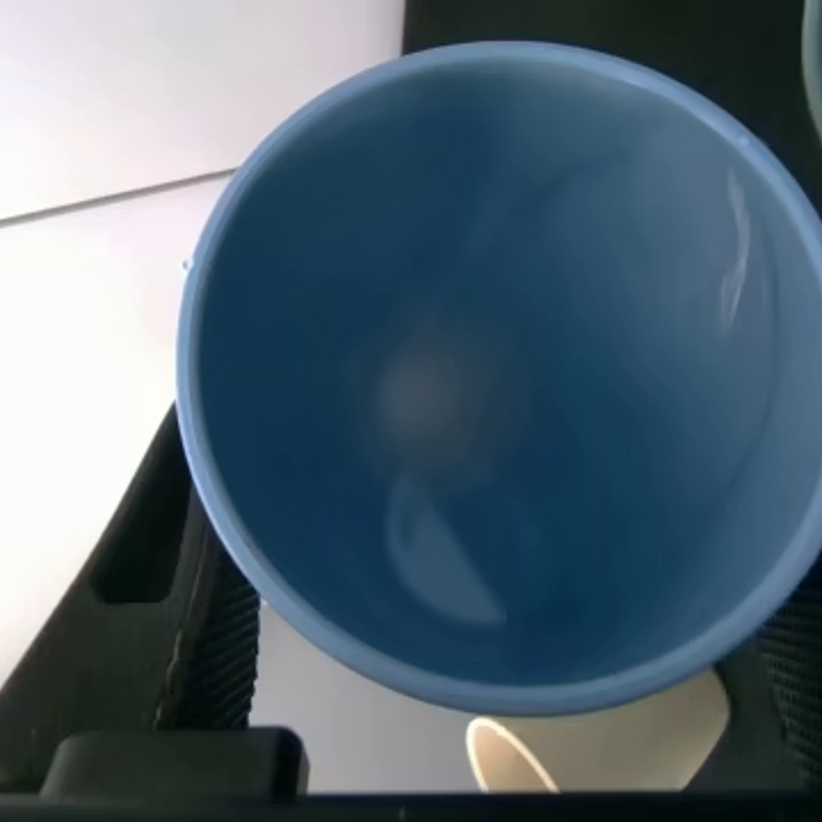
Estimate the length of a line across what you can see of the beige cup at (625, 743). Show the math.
Actual size ~ 11.8 cm
Edge pixels: (473, 775), (726, 723)
Apparent size = sqrt((726 - 473)**2 + (775 - 723)**2) = 258 px
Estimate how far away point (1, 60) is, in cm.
32.9
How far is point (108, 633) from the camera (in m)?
0.07
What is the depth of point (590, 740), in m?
0.30
